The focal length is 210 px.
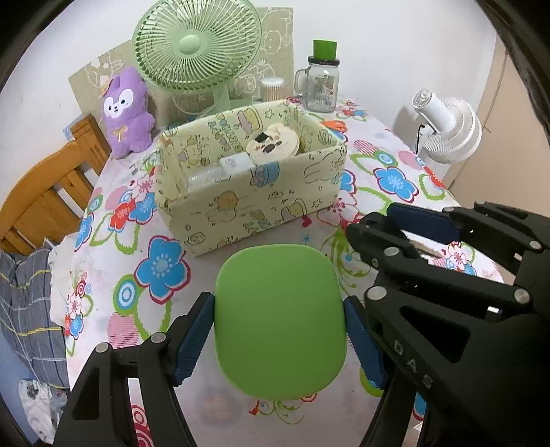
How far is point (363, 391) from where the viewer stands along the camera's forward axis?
15.8cm

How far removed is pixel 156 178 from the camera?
17.8 centimetres

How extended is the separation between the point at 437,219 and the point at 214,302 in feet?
0.450

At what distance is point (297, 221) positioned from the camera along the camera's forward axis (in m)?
0.267

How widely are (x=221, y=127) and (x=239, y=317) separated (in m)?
0.262

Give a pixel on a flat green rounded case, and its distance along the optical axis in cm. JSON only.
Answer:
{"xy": [278, 320], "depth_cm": 10.6}

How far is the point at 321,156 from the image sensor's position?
0.622 ft

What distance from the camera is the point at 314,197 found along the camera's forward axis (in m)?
0.239

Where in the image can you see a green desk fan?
(197, 44)

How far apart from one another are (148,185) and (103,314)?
23.2 cm

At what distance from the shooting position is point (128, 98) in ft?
0.980

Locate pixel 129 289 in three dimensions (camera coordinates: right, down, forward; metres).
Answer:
(-0.195, 0.064, 0.221)

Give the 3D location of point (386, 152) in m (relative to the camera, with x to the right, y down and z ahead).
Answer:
(0.213, -0.173, 0.350)

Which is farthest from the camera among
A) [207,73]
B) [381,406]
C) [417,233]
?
[207,73]

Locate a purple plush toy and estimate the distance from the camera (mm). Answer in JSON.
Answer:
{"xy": [124, 113], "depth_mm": 312}

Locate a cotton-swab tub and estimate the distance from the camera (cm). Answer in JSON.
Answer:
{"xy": [272, 88], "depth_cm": 40.6}

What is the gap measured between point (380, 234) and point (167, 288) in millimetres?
228

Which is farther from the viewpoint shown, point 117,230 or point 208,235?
point 117,230

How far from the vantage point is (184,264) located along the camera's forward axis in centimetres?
23.9

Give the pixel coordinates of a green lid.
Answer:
[325,50]

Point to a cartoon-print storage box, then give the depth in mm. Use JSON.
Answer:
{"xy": [254, 202], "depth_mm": 201}

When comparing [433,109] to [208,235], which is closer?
[208,235]

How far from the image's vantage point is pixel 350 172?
31.5 centimetres
